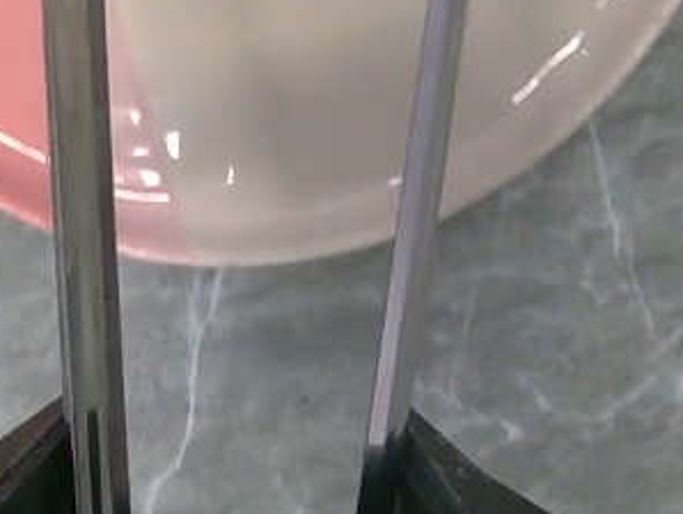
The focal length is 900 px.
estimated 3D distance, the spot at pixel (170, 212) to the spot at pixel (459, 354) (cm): 8.6
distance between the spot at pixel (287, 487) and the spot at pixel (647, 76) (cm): 14.5
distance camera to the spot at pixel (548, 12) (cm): 19.6
